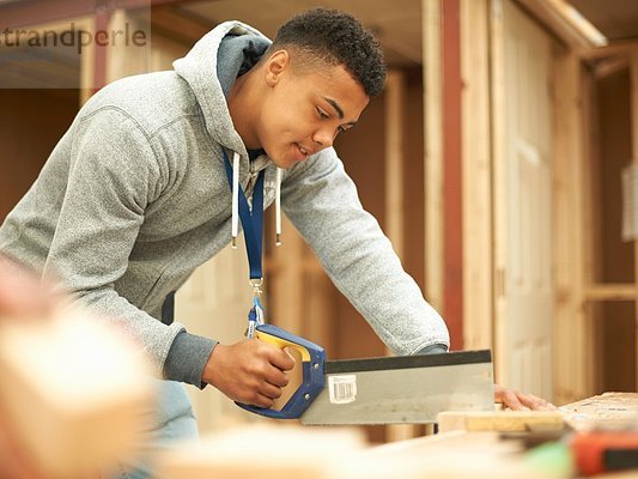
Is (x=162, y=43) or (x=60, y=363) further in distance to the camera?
(x=162, y=43)

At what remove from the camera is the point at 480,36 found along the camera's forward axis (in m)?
2.77

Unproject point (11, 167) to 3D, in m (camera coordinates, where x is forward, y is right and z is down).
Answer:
(4.61, -1.63, -0.38)

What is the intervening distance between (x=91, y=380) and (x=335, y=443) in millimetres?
179

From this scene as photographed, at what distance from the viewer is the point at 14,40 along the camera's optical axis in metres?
3.60

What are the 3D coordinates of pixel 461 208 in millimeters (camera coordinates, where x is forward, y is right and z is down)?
(2681, 442, -95)

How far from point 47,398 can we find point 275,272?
160 inches

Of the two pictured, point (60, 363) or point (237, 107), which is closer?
point (60, 363)

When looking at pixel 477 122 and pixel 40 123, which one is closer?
pixel 477 122

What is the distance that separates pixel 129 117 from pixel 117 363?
1.12 meters

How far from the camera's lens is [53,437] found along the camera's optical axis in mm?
400

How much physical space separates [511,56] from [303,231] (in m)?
1.50

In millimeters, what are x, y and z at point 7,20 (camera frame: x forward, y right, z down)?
(3548, -1270, -891)

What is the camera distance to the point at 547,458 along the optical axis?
2.07ft

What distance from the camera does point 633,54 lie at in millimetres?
3804

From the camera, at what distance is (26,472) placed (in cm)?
41

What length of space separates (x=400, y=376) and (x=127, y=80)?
769 mm

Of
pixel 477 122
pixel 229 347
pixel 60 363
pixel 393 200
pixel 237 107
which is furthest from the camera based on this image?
pixel 393 200

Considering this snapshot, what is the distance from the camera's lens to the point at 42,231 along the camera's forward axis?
5.39ft

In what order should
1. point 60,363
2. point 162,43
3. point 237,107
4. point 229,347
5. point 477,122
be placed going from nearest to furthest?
point 60,363 < point 229,347 < point 237,107 < point 477,122 < point 162,43

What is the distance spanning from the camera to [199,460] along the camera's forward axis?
53cm

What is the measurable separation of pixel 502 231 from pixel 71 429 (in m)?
2.53

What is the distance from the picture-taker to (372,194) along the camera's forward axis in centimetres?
446
